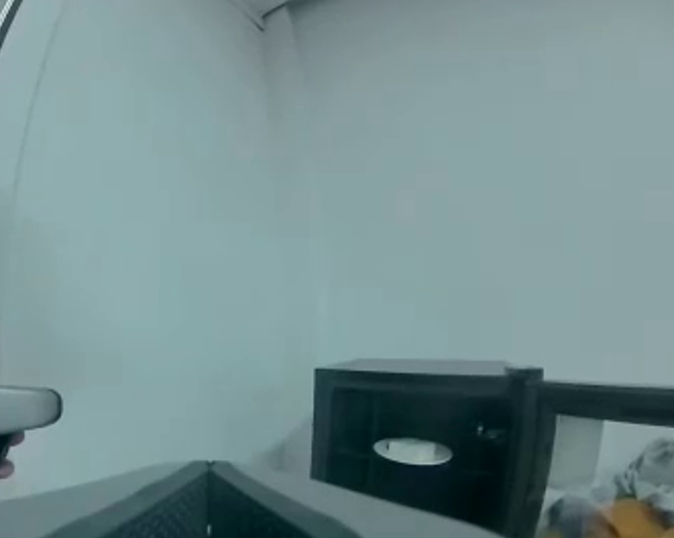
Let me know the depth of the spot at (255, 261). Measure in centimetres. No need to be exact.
102
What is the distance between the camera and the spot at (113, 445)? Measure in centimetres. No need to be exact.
44
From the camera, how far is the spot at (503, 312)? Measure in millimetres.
939
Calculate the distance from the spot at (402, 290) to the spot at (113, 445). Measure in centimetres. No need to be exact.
94
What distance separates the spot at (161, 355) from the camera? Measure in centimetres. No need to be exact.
60
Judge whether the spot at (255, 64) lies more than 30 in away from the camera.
Yes.
